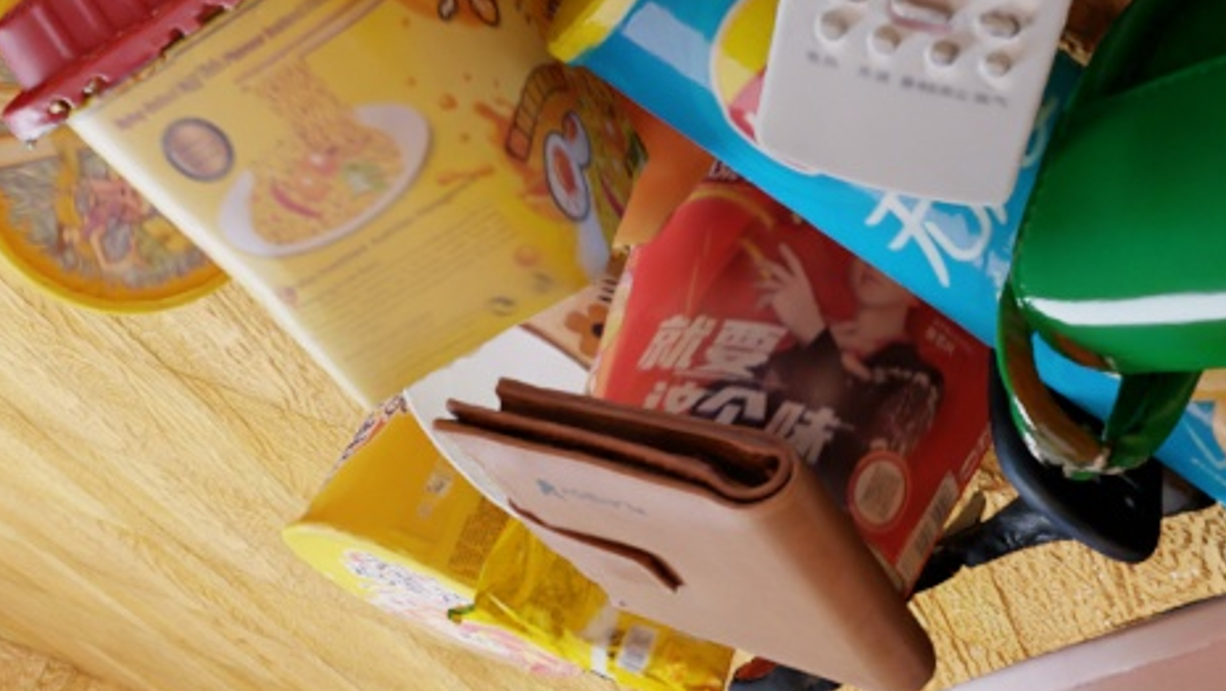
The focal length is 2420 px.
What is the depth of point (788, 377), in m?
0.66
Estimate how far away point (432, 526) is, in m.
0.96
